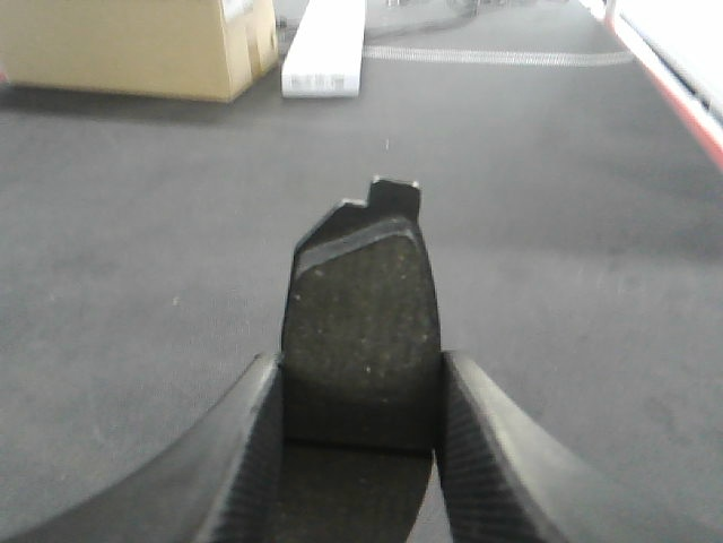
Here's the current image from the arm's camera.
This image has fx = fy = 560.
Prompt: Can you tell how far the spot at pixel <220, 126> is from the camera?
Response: 89.4 centimetres

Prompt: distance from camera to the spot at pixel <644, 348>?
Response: 47.6 centimetres

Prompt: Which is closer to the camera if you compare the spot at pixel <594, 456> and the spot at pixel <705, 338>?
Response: the spot at pixel <594, 456>

